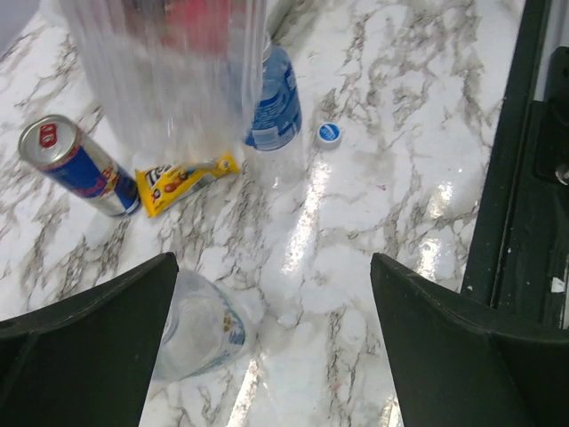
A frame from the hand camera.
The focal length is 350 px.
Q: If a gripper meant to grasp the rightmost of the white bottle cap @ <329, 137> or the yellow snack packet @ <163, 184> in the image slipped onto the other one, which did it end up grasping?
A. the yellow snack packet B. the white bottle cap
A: A. the yellow snack packet
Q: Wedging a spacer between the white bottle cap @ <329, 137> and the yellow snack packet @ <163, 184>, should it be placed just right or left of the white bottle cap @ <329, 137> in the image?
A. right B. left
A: B. left
